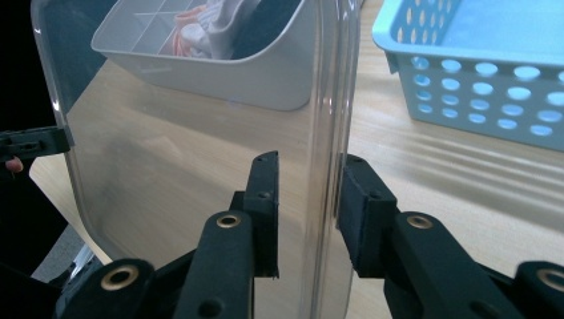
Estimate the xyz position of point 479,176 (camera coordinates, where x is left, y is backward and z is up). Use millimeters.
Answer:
(-123, -178, -11)

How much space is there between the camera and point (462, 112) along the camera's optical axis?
0.173 metres

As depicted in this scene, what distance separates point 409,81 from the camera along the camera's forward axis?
171 millimetres

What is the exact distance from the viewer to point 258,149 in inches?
10.47

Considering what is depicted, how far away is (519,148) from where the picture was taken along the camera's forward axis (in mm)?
175

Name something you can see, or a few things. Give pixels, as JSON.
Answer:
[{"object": "lid", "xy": [186, 145]}]

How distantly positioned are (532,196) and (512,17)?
5.33 inches

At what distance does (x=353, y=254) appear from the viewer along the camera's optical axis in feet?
0.269

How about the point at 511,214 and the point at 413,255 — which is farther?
the point at 511,214

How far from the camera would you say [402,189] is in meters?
0.196

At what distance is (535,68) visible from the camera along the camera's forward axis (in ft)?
0.396

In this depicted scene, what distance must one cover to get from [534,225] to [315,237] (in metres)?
0.142

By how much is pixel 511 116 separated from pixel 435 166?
0.051m

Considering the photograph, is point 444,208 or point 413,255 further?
point 444,208

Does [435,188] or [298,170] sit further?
[298,170]

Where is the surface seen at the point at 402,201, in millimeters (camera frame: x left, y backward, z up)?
(-81, -193, -28)

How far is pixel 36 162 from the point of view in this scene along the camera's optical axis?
0.467 meters

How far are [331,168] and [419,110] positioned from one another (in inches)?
5.31
